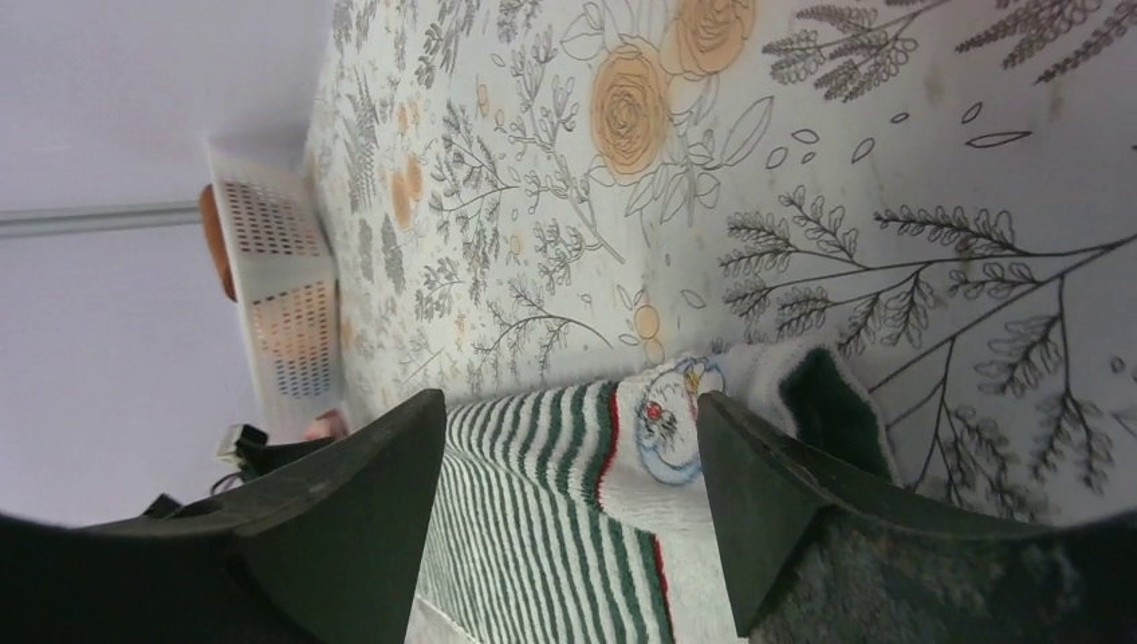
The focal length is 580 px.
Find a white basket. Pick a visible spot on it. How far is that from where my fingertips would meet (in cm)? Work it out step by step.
Where the fingertips would meet: at (570, 397), depth ≈ 14.9 cm
White basket: at (282, 262), depth ≈ 62.1 cm
Ahead = object depth − fingertip depth = 62.1 − 14.9 = 47.2 cm
Right of the fingertips ≈ -31.2 cm
Down from the fingertips ≈ -8.9 cm
Straight-line distance = √(ahead² + right² + down²) = √(47.2² + (-31.2)² + (-8.9)²) = 57.3 cm
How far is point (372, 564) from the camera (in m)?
0.10
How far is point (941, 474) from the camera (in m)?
0.12
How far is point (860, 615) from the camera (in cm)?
6.5
